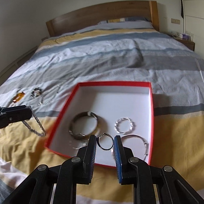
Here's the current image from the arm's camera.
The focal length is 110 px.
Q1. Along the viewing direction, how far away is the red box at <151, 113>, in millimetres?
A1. That's 206 mm.

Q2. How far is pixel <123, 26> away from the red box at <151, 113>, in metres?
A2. Close to 1.433 m.

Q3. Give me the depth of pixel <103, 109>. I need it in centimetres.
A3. It's about 28.0 cm away.

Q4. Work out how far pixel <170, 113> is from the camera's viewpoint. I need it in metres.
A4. The depth is 0.219 m.

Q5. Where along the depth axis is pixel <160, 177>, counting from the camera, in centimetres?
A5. Around 5.8 cm.

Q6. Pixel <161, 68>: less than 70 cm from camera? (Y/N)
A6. Y

